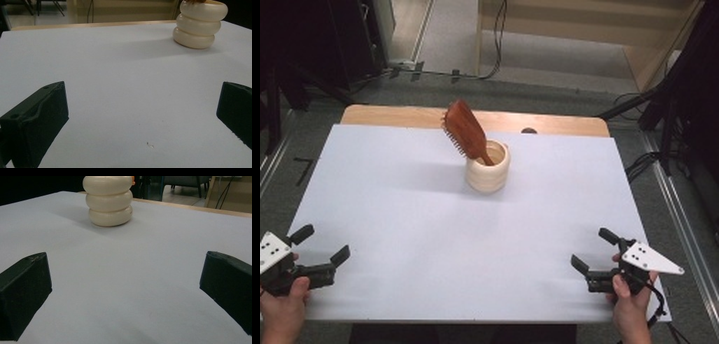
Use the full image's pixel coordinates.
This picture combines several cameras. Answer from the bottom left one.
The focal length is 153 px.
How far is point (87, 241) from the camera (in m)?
0.287
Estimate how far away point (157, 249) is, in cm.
24.9
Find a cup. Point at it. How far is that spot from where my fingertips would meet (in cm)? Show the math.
Where the fingertips would meet: at (126, 268), depth ≈ 11.2 cm
Cup: at (109, 200), depth ≈ 29.9 cm
Forward = object depth - fingertip depth = 29.9 - 11.2 = 18.7 cm
Right of the fingertips ≈ -1.9 cm
Down from the fingertips ≈ -12.2 cm
Straight-line distance = √(forward² + right² + down²) = √(18.7² + (-1.9)² + (-12.2)²) = 22.4 cm
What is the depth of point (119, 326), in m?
0.145
